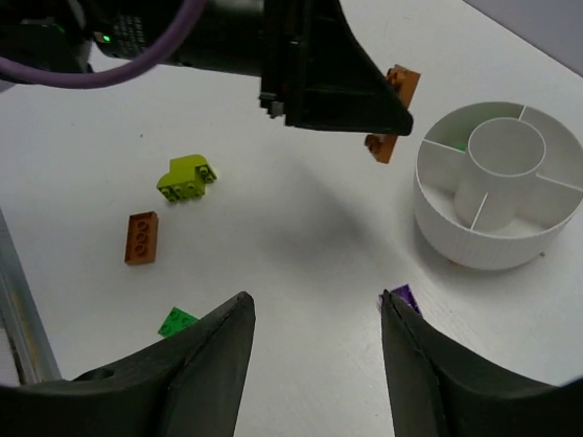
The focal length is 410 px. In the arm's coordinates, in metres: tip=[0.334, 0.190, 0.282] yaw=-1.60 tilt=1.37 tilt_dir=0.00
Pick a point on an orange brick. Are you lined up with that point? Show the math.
Orange brick: pixel (142, 225)
Where the gripper would land if lowered straight down: (359, 404)
Offset right in the picture ~ -0.258 m
Offset up in the picture ~ 0.206 m
Picture right, in the arm's axes = (cos(yaw), sin(yaw)) = (cos(-1.60), sin(-1.60)) = (-0.029, -1.000)
Picture up, in the arm's axes = (-sin(yaw), cos(yaw)) = (1.000, -0.029)
Move = offset right * picture right + offset up * picture up = -0.258 * (-0.029, -1.000) + 0.206 * (1.000, -0.029) = (0.213, 0.252) m
Target = tip + move = (0.334, 0.190) + (0.213, 0.252) = (0.547, 0.442) m
Distance to move = sqrt(0.213**2 + 0.252**2) = 0.330 m
Lined up (within 0.02 m)? 0.330 >= 0.02, so no
